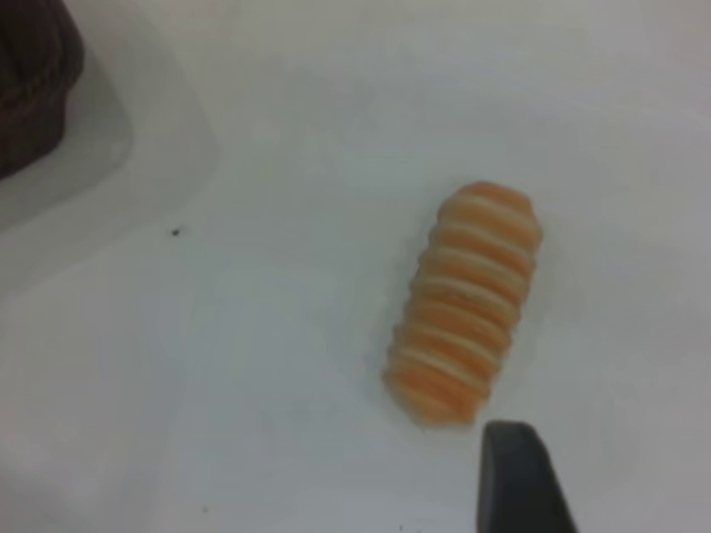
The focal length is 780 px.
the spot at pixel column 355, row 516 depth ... 42 centimeters
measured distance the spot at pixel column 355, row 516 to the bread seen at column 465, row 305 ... 13 centimeters
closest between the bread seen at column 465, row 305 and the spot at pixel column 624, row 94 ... The bread seen at column 465, row 305
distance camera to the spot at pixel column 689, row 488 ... 42 centimeters
